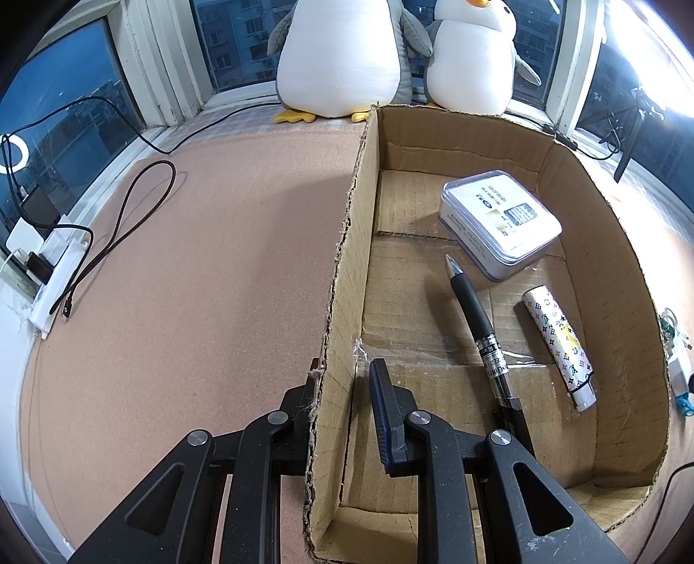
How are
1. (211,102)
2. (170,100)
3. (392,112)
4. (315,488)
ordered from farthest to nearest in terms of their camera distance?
(211,102) > (170,100) > (392,112) > (315,488)

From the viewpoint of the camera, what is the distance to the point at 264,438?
68 mm

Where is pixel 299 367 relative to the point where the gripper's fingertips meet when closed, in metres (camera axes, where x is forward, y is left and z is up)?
(0.008, 0.026, -0.004)

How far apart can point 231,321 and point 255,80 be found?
0.480 m

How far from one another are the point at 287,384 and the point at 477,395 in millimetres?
101

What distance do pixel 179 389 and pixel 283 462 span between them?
4.29 inches

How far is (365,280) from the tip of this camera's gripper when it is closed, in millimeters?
49

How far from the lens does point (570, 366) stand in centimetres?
10.8

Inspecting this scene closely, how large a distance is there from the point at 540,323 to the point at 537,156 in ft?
0.500

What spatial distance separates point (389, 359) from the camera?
135mm

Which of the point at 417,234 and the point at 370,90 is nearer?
the point at 417,234

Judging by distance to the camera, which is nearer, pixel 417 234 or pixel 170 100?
pixel 417 234

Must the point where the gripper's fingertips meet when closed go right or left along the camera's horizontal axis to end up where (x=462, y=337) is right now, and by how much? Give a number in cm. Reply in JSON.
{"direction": "right", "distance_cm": 6.3}

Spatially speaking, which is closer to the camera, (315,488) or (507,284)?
(315,488)

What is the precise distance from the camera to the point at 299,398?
0.292 feet

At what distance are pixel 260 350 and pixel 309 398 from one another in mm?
67

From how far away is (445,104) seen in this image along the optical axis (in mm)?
270

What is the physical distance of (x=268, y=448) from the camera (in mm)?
64

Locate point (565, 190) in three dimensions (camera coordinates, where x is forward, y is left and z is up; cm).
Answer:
(15.1, -17.7, 8.6)

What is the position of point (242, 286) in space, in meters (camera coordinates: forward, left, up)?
(0.166, 0.070, 0.006)

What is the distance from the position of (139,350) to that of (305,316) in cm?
12.9

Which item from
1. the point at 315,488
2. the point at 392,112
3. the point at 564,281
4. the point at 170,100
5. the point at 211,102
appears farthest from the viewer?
the point at 211,102

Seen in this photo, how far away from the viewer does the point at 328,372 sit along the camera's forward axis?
7.8 cm

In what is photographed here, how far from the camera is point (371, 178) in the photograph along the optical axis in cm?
15.9

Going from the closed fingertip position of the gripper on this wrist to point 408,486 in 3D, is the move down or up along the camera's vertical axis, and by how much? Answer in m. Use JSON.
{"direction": "down", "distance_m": 0.057}

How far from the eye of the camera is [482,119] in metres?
0.158

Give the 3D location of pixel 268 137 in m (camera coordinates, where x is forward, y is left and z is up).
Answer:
(0.270, 0.097, 0.190)
